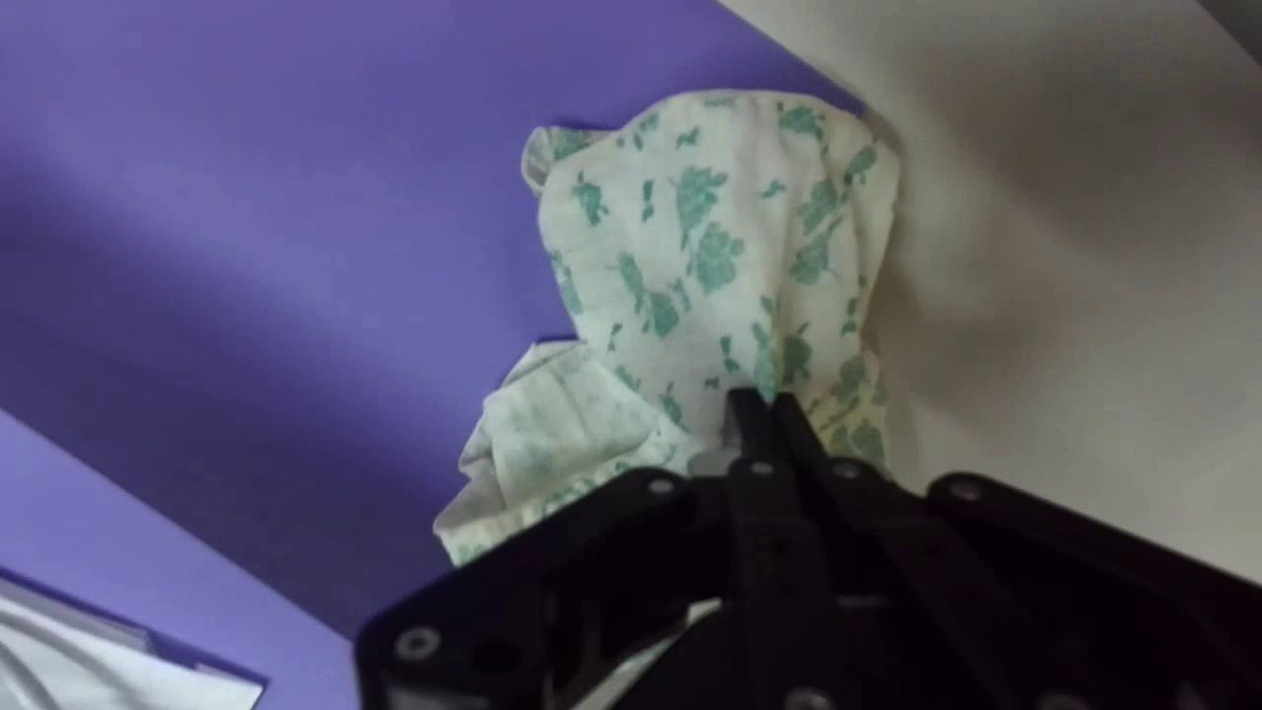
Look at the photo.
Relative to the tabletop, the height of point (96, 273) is 0.0 centimeters.
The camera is 24.3 centimeters above the tabletop.
